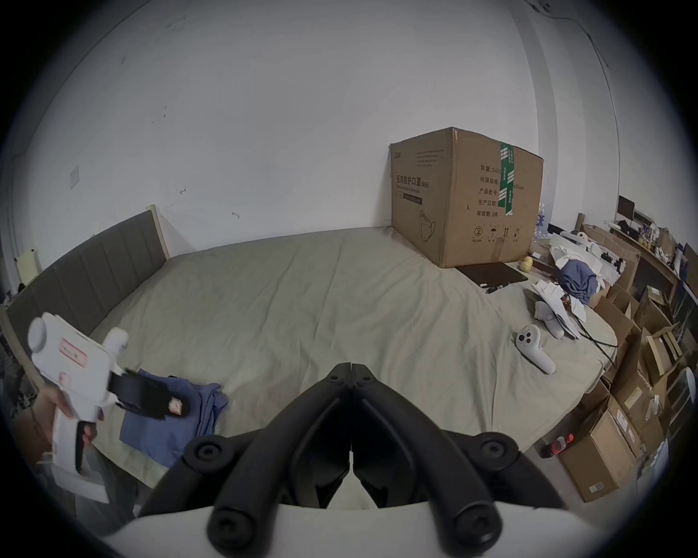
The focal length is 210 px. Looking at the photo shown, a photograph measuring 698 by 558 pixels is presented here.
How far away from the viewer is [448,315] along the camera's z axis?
1.564 ft

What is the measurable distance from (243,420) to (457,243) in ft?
2.593

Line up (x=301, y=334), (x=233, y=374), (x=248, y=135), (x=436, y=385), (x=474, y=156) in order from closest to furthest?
(x=436, y=385), (x=233, y=374), (x=301, y=334), (x=474, y=156), (x=248, y=135)

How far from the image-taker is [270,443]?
0.049 metres

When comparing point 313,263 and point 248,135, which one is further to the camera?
point 248,135

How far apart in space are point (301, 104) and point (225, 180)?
59.8 cm

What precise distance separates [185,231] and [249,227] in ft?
1.517

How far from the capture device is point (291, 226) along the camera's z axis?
3.798 feet

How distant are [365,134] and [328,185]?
0.366 metres

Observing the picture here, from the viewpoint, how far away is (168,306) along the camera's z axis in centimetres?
55.2

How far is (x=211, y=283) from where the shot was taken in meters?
0.686

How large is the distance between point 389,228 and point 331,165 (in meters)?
0.492

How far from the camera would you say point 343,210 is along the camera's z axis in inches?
45.87

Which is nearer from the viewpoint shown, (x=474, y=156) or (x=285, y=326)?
(x=285, y=326)

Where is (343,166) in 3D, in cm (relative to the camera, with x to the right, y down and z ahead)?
(-3.1, -62.7, 104.3)

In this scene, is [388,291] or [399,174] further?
[399,174]

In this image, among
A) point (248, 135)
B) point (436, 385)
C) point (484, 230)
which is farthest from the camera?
point (248, 135)

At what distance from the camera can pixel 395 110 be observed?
2.977 ft

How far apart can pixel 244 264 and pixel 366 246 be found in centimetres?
54.0

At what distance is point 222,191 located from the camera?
0.983 m

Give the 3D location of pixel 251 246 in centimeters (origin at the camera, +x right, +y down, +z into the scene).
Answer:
(-51.7, -17.5, 102.1)

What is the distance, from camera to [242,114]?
2.600 feet

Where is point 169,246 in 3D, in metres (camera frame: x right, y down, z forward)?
(-1.209, -0.226, 1.045)
